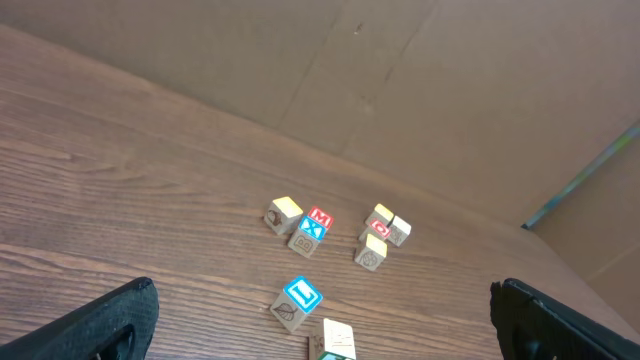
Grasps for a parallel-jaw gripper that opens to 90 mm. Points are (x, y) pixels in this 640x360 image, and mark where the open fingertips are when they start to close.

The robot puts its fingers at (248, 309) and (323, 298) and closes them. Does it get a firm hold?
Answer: Yes

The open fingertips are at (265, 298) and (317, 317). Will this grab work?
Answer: Yes

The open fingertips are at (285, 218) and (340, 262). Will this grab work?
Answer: No

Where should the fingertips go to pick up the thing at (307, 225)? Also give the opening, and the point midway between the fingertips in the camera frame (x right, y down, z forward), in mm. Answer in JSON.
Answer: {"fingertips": [[296, 256], [302, 212]], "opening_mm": 86, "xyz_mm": [-26, 63, 396]}

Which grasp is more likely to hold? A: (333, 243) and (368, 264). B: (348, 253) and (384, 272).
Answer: B

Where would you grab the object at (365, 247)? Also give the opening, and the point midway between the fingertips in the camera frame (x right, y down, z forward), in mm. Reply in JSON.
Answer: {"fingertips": [[349, 247], [383, 266]], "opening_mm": 52, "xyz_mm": [60, 100, 426]}

